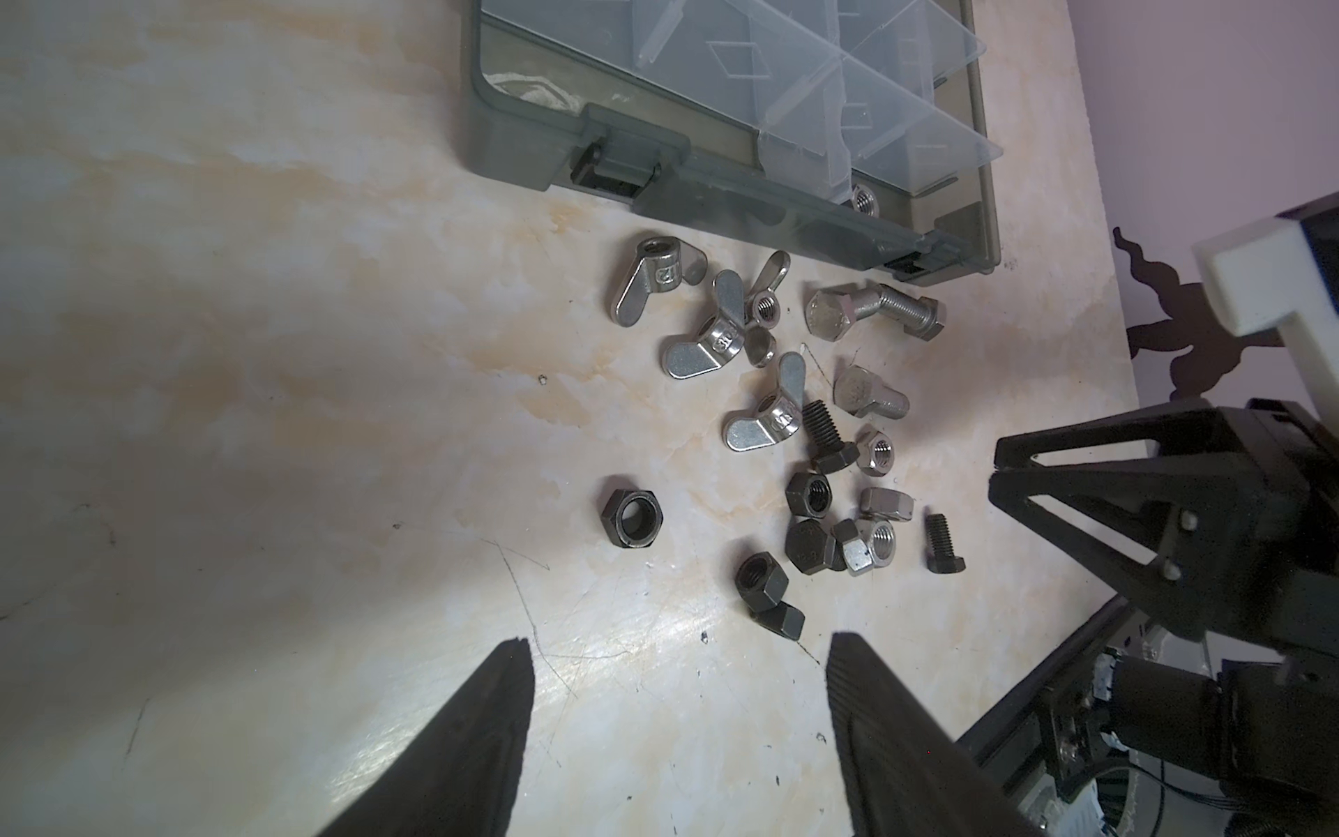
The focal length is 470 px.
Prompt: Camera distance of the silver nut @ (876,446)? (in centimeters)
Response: 26.1 cm

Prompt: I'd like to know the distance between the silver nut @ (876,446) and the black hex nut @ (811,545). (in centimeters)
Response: 7.6 cm

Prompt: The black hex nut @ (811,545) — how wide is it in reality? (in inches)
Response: 0.9 in

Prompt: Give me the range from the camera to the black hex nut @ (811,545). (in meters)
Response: 0.219 m

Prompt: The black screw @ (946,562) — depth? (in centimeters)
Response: 27.9 cm

